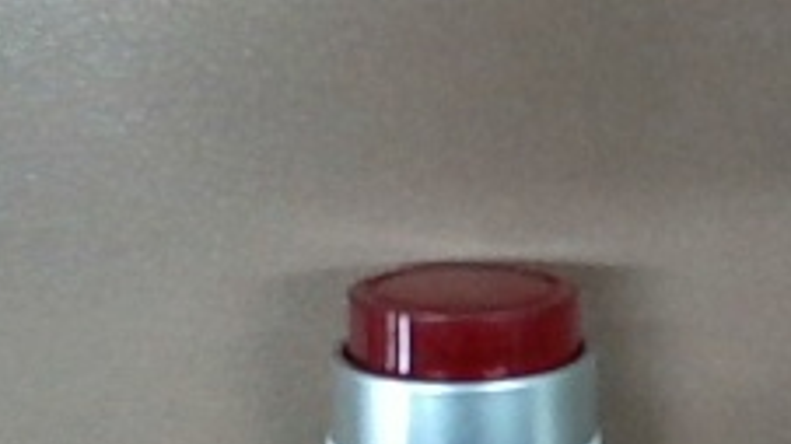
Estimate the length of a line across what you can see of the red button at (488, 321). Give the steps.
Physical span ≈ 2.2 cm
Edges: (351, 321), (579, 321)
Span in the image = 579 - 351 = 228 px
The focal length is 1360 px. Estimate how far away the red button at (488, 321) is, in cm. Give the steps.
Distance from the camera = focal length · physical span / span in the image = 1360 · 2.2 / 228 = 13.1 cm
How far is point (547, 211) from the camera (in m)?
0.150
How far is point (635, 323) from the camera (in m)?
0.153
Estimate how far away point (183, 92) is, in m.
0.147
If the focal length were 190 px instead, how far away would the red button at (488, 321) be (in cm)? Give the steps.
Distance from the camera = focal length · physical span / span in the image = 190 · 2.2 / 228 = 1.8 cm
